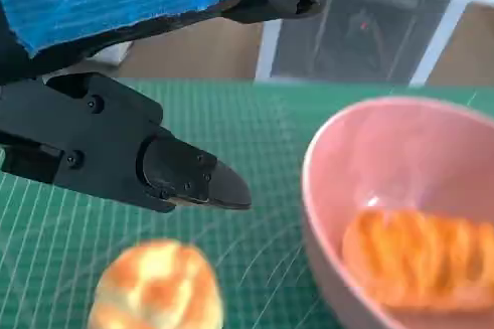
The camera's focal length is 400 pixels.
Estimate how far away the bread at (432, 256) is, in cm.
24.5
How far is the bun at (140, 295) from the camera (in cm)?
22.1
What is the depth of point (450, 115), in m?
0.296
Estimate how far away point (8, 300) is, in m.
0.236
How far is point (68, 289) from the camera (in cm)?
24.6
